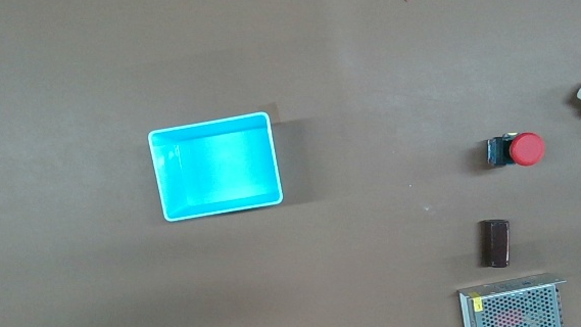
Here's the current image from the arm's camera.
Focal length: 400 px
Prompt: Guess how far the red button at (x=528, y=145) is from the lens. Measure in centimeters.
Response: ~45.1 centimeters.

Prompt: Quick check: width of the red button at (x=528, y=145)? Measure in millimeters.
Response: ~40 millimeters.

